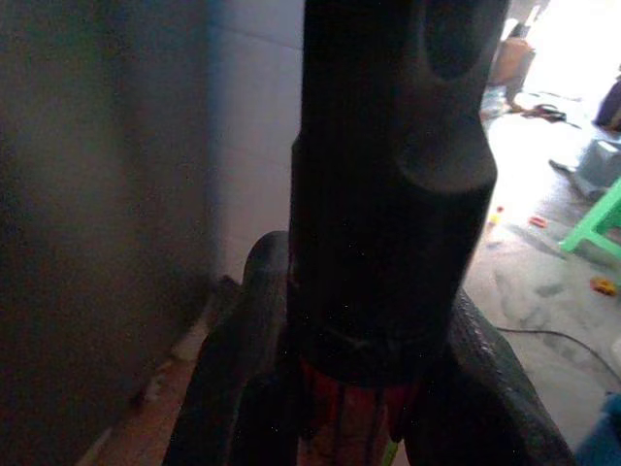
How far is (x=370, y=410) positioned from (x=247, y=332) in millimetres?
24

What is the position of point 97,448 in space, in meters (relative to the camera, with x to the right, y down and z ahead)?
(-0.405, 0.395, 0.733)

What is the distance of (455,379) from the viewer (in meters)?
0.059

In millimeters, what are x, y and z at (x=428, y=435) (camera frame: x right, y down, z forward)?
(18, 32, 63)

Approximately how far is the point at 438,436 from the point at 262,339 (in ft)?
0.102

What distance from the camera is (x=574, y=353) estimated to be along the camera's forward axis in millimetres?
1143

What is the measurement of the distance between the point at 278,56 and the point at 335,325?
685 millimetres

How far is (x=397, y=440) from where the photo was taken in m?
0.070

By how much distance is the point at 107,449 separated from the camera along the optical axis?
742 mm

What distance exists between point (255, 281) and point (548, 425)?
0.168 feet

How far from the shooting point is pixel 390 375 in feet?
0.198

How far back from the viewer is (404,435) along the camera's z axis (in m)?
0.070

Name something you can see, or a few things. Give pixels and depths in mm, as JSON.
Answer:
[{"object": "red handle", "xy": [349, 414], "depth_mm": 65}]

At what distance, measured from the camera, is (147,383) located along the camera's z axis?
2.765 ft

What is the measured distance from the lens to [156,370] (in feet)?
2.834
